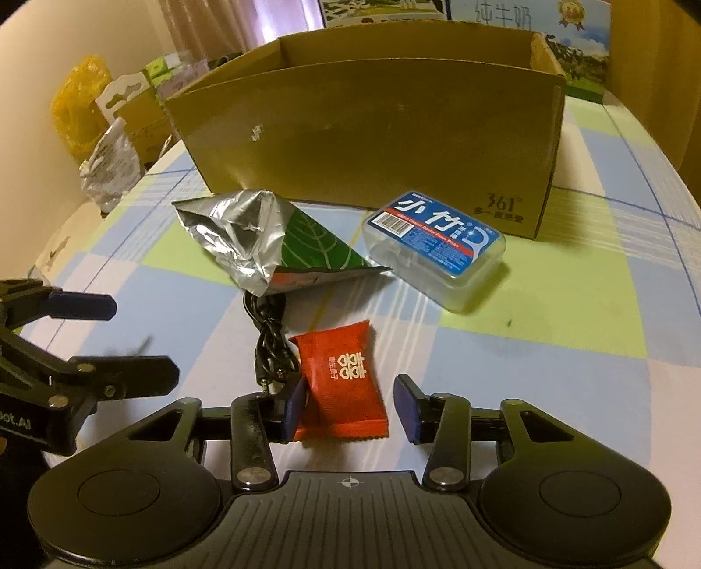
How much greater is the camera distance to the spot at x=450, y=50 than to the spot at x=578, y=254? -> About 7.3 cm
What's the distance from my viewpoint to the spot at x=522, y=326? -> About 18.3 cm
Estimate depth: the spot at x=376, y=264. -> About 23.6 cm
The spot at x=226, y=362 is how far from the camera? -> About 20.5 cm
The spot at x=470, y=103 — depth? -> About 15.8 cm
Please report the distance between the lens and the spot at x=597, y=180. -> About 25.2 cm
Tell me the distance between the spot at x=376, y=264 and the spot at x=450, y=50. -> About 28.3 cm
